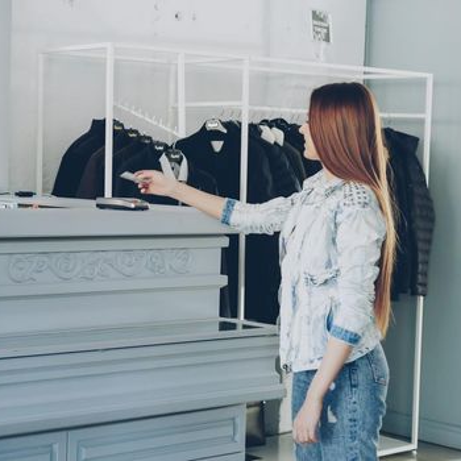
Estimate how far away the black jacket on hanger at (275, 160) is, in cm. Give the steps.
Edge pixels: (261, 125), (283, 197)
Actual size: about 32.7 cm
Size in pixels = sqrt((283 - 261)^2 + (197 - 125)^2) = 75 px
Focal length: about 1040 px
Depth = focal length * actual size / size in pixels = 1040 * 32.7 / 75 = 453.4 cm
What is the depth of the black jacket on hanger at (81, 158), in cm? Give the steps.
Edge pixels: (100, 118), (59, 196)
Actual size: about 36.2 cm
Size in pixels = sqrt((100 - 59)^2 + (196 - 118)^2) = 88 px
Depth = focal length * actual size / size in pixels = 1040 * 36.2 / 88 = 427.8 cm
